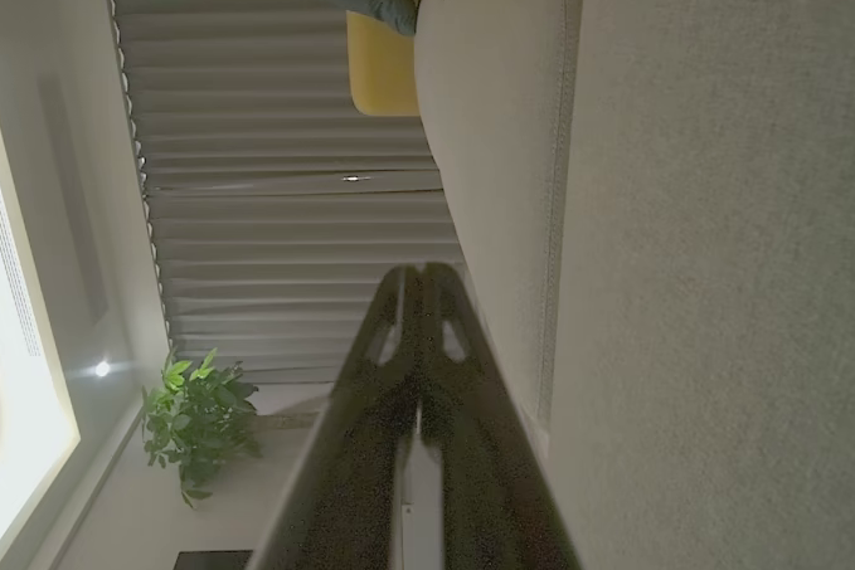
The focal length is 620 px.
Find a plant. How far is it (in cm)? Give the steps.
Position in the image: (198, 409)
Opposite edges: (150, 458), (244, 382)
Apparent size = sqrt((244 - 150)^2 + (458 - 382)^2) = 121 px
Physical size: about 69.4 cm
Distance = focal length * physical size / apparent size = 620 * 69.4 / 121 = 355.6 cm
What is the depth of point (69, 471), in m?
3.54
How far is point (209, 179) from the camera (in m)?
3.93
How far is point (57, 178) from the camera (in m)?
3.54
